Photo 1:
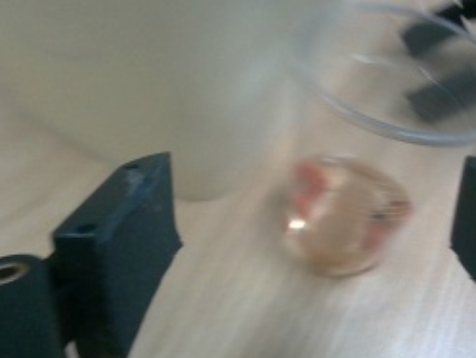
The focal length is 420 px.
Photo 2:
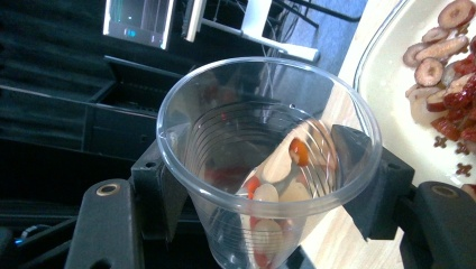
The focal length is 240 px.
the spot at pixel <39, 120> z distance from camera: 169.4 centimeters.
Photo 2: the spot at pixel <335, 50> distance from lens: 130.6 centimeters.
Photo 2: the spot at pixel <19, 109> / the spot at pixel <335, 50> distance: 206.6 centimeters.
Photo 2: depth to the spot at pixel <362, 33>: 33.7 centimeters.
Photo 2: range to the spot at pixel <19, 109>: 165.0 centimeters.
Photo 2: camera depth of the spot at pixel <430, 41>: 14.1 centimeters.
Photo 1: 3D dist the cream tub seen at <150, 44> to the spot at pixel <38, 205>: 10.3 centimeters.
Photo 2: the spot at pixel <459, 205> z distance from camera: 6.1 centimeters.
